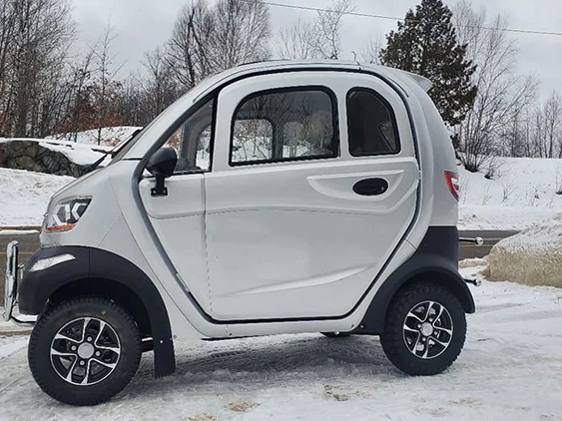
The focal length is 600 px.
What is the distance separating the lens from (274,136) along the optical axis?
3995mm

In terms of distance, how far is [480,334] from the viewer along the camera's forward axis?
5159 millimetres

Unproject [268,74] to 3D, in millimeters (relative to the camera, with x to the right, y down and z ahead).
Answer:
(-89, -926, 4046)

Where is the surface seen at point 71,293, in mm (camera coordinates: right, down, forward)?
(-1298, 516, 3643)

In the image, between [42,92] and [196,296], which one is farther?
[42,92]

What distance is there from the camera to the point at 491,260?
7858mm

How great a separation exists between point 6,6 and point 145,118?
10.7 metres

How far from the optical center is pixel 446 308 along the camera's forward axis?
4181 millimetres

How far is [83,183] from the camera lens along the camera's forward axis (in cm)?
369

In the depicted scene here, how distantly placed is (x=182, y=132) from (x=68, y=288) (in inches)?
48.6

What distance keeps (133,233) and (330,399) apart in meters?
1.57

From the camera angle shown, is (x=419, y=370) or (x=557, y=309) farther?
(x=557, y=309)

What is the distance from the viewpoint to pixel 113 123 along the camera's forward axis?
2764cm

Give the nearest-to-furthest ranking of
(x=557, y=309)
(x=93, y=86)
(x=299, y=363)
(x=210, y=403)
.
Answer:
(x=210, y=403) → (x=299, y=363) → (x=557, y=309) → (x=93, y=86)

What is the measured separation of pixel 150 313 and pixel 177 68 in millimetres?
32918

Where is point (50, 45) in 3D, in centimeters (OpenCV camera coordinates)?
(-1201, -860, 3060)

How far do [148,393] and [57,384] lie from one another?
58 centimetres

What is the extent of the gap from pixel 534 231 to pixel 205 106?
5.28 meters

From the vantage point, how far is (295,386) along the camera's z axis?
387 centimetres

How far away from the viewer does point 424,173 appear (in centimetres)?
416

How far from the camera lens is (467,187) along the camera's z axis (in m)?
31.5

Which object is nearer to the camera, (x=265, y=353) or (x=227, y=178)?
(x=227, y=178)

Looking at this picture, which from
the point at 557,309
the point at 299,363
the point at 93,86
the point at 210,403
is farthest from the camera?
the point at 93,86
